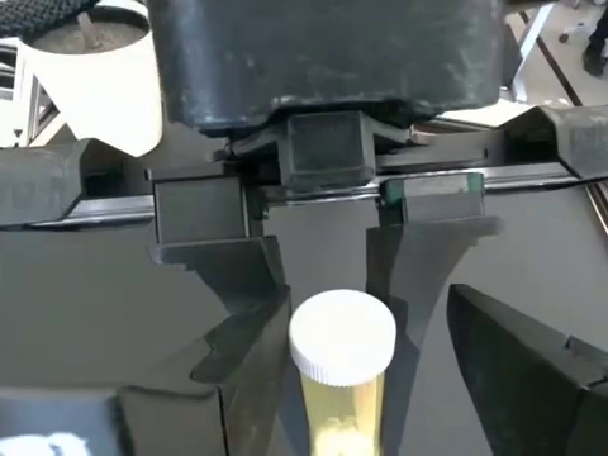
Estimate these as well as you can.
> Estimate the camera's range to the spot at pixel 5,194.
Depth: 4.1 inches.
> Quick one: the spot at pixel 498,355 or the cap at 342,332, which is farther out from the camera?
The cap at 342,332 lies farther out.
> Is the spot at pixel 261,404 nearer than 2.4 inches to the camera or not?
No
> Straight-line distance, the spot at pixel 261,404 to the cap at 342,332?
Approximately 1.2 inches.
> Tell me whether the spot at pixel 601,113 is closer to the camera than the spot at pixel 582,74.
Yes
